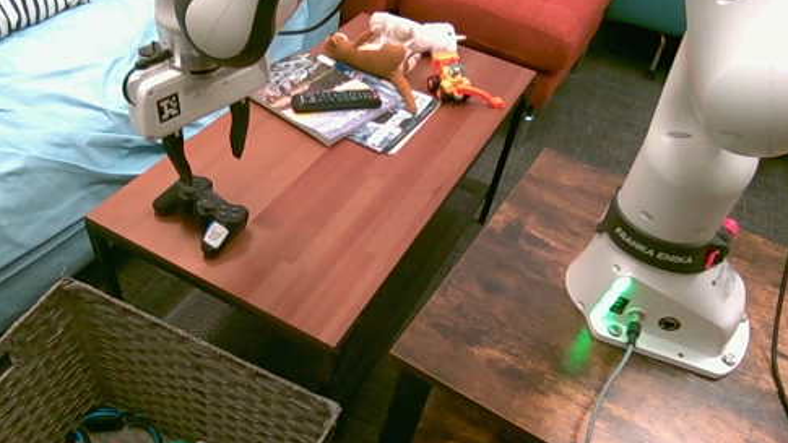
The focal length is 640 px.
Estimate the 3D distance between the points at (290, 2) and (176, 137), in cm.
24.2
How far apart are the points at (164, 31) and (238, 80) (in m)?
0.124
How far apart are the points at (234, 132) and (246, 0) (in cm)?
31.5
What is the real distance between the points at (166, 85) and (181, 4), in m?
0.149
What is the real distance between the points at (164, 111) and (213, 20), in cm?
19.3
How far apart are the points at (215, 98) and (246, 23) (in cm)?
22.4
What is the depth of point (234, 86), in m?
0.817
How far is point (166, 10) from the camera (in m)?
0.698
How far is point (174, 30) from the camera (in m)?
0.707
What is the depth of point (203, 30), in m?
0.598
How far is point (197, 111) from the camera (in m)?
0.791
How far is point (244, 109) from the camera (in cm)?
86.1
